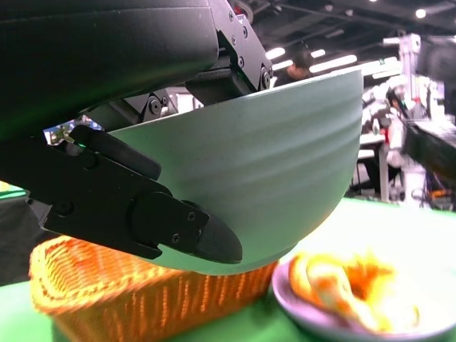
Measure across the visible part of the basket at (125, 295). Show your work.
Actual span ≈ 21.9 cm
Opposite edges: (30, 284), (238, 309)
Span in pixels = √((238 − 30)² + (309 − 284)²) = 209 px
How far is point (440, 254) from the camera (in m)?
0.457
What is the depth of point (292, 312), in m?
0.325
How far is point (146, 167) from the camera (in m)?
0.117
